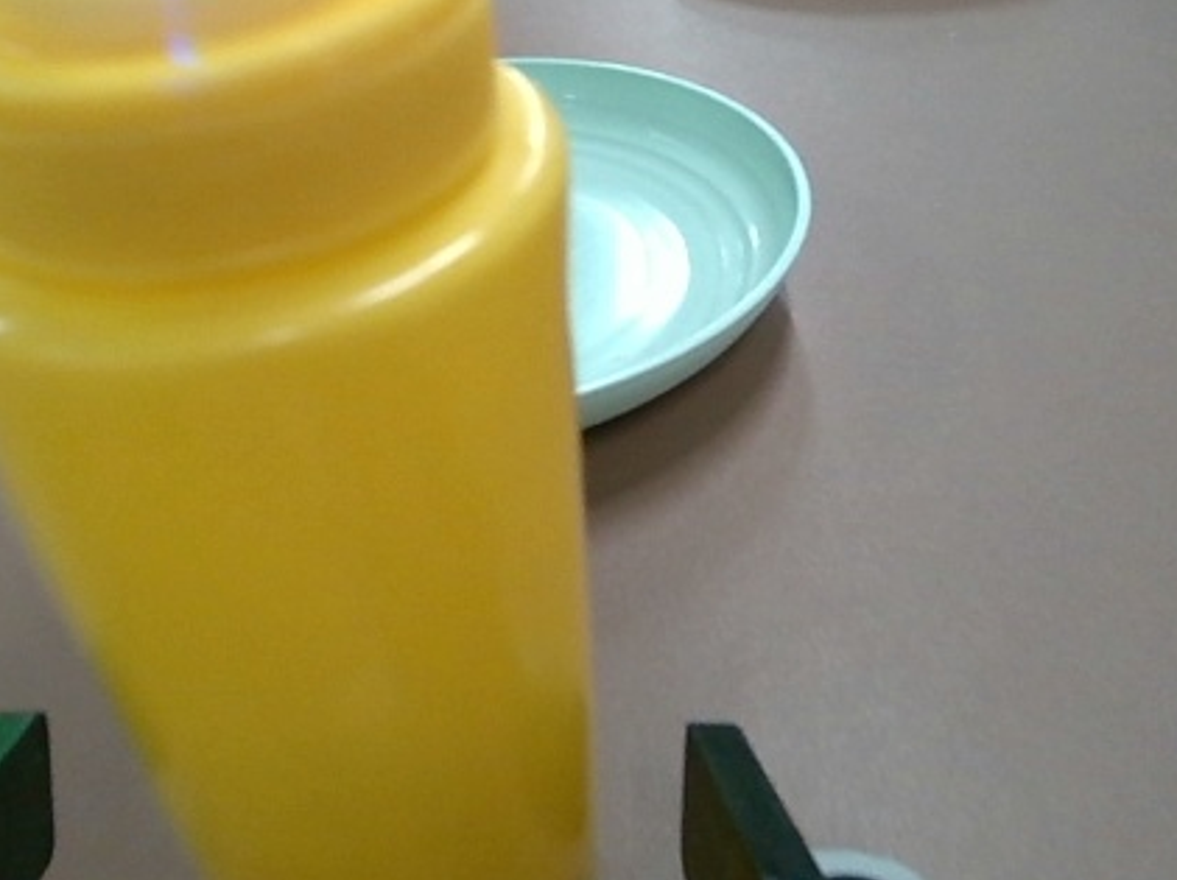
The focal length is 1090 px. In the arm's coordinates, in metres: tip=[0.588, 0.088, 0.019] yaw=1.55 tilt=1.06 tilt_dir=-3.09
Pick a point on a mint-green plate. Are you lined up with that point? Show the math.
Mint-green plate: pixel (680, 236)
Where the gripper would land, going straight down: (403, 831)
Error right in the picture ≈ 0.076 m
Error up in the picture ≈ 0.167 m
Picture right, in the arm's axes = (cos(yaw), sin(yaw)) = (cos(1.55), sin(1.55)) = (0.021, 1.000)
Picture up, in the arm's axes = (-sin(yaw), cos(yaw)) = (-1.000, 0.021)
Move = error right * picture right + error up * picture up = 0.076 * (0.021, 1.000) + 0.167 * (-1.000, 0.021) = (-0.165, 0.080) m
New position = tip + move = (0.588, 0.088) + (-0.165, 0.080) = (0.423, 0.168) m
Distance to move = sqrt((-0.165)^2 + 0.080^2) = 0.183 m
Lined up (within 0.02 m)? 0.183 >= 0.02, so no
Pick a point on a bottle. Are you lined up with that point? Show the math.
Bottle: pixel (275, 431)
Where the gripper would land, going straight down: (403, 831)
Error right in the picture ≈ 0.014 m (measured in the arm's xy plane; from this camera angle, the point appears left of the landing spot)
Error up in the picture ≈ -0.050 m (measured in the arm's xy plane; from this camera angle, the point appears above the landing spot)
Picture right, in the arm's axes = (cos(yaw), sin(yaw)) = (cos(1.55), sin(1.55)) = (0.021, 1.000)
Picture up, in the arm's axes = (-sin(yaw), cos(yaw)) = (-1.000, 0.021)
Move = error right * picture right + error up * picture up = 0.014 * (0.021, 1.000) + (-0.050) * (-1.000, 0.021) = (0.050, 0.013) m
New position = tip + move = (0.588, 0.088) + (0.050, 0.013) = (0.638, 0.101) m
Distance to move = sqrt(0.050^2 + 0.013^2) = 0.052 m
Lined up (within 0.02 m)? 0.052 >= 0.02, so no
